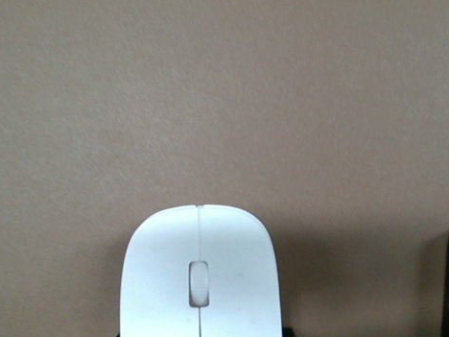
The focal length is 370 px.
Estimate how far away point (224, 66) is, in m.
0.144
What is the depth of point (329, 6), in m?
0.144
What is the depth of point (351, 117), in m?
0.146
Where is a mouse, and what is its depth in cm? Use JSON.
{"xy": [202, 327], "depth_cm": 13.1}
